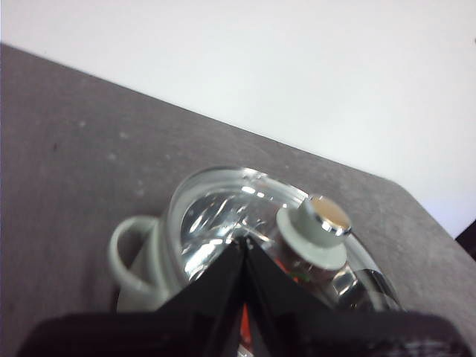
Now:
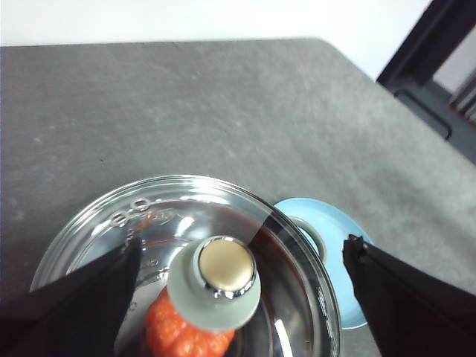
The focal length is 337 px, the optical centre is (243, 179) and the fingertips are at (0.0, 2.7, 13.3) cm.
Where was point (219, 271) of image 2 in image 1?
[326, 214]
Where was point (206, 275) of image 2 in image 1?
[316, 211]
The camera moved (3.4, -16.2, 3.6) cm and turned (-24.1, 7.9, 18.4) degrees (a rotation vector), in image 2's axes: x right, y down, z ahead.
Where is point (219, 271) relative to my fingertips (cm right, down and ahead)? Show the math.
In image 1: (326, 214)
Lens distortion: small
Corrected for the turn = (326, 214) rotated by (24.1, -7.9, -18.4) degrees = (265, 49)
Disparity in y = 49 - 271 = -222 px
Pixels from centre = 49 - 179 = -130 px
Depth = (focal length * move down - pixels from centre * move ahead) / disparity = (337 * (-16.2) - (-130) * 3.6) / (-222) = (-5459.4 - (-468)) / (-222) = -4991.4 / (-222) = 22.5 cm
Right of the camera = (x - centre x) * depth / focal length = (219 - 243) * 22.5 / 337 = -1.6 cm
Down from the camera = (y - centre y) * depth / focal length = (271 - 179) * 22.5 / 337 = 6.1 cm
Offset = (right, down, depth) - fingertips = (-1.6, 6.1, 22.5) - (0.0, 2.7, 13.3) = (-1.6, 3.4, 9.2) cm
If I closed now, would that point be between the fingertips? no
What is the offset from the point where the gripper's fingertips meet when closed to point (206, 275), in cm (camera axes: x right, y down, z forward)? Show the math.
In image 1: (316, 211)
Lens distortion: small
Corrected for the turn = (316, 211) rotated by (24.1, -7.9, -18.4) degrees = (255, 49)
Disparity in y = 49 - 275 = -226 px
Pixels from centre = 49 - 179 = -130 px
Depth = (focal length * move down - pixels from centre * move ahead) / disparity = (337 * (-16.2) - (-130) * 3.6) / (-226) = (-5459.4 - (-468)) / (-226) = -4991.4 / (-226) = 22.1 cm
Right of the camera = (x - centre x) * depth / focal length = (206 - 243) * 22.1 / 337 = -2.4 cm
Down from the camera = (y - centre y) * depth / focal length = (275 - 179) * 22.1 / 337 = 6.3 cm
Offset = (right, down, depth) - fingertips = (-2.4, 6.3, 22.1) - (0.0, 2.7, 13.3) = (-2.4, 3.6, 8.8) cm
If I closed now, would that point be between the fingertips? no
